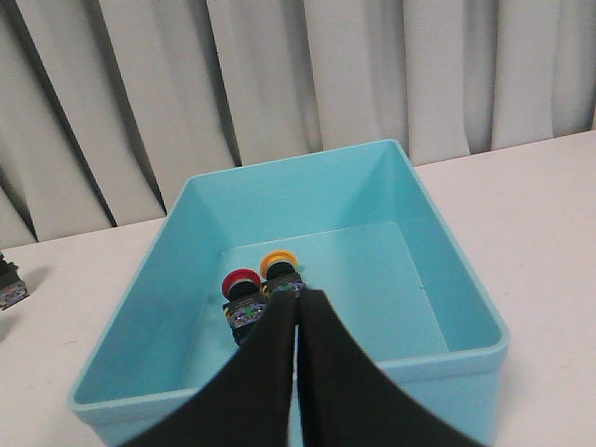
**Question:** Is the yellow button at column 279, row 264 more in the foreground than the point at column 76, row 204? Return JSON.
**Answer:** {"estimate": true}

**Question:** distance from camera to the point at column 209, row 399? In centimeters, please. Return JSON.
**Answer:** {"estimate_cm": 6.7}

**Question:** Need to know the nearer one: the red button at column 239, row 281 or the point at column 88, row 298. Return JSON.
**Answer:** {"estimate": "red button at column 239, row 281"}

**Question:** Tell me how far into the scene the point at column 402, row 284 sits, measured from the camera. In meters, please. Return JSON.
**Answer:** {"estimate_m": 0.431}

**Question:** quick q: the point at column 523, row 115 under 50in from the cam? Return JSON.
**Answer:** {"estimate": true}

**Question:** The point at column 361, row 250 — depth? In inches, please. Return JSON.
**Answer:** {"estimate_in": 19.7}

